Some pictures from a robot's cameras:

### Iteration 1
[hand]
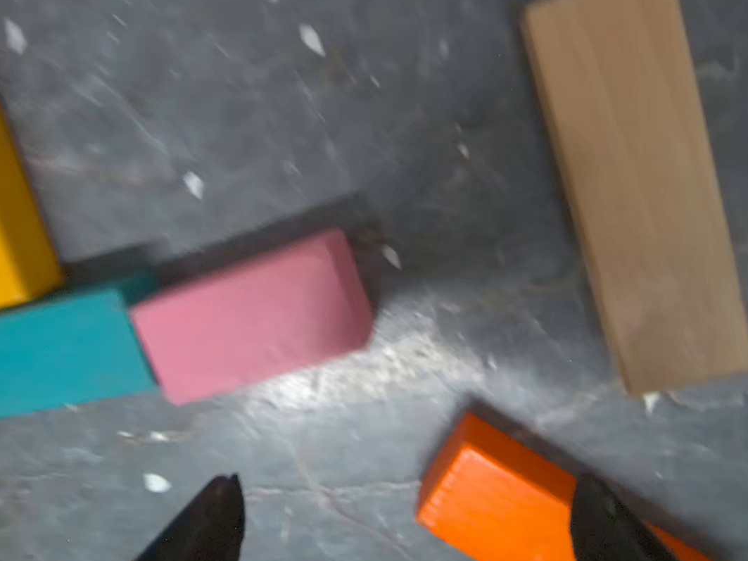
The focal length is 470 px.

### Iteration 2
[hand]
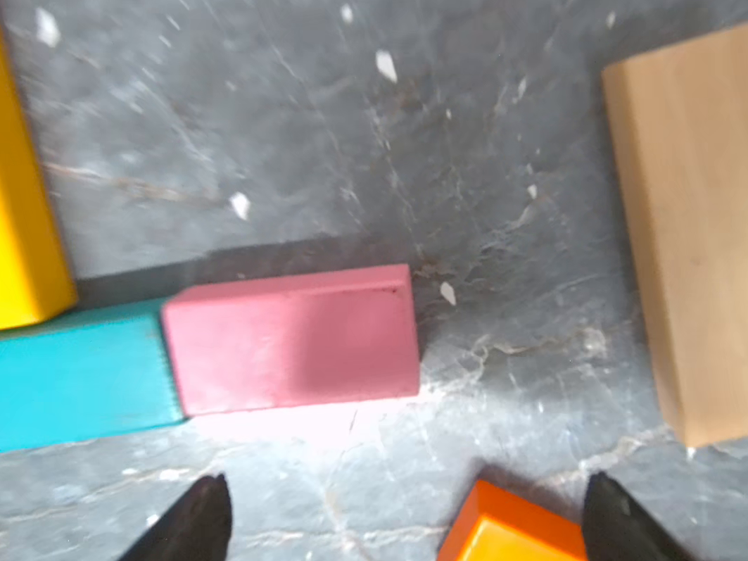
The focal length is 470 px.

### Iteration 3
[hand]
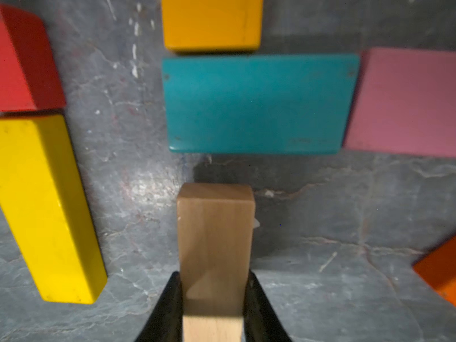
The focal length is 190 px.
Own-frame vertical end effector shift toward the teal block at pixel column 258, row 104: Up
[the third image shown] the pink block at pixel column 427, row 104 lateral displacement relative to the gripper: Right 6.5 cm
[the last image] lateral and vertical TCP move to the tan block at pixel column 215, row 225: Left 0.2 cm, up 3.7 cm
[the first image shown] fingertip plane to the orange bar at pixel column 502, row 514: 2.1 cm
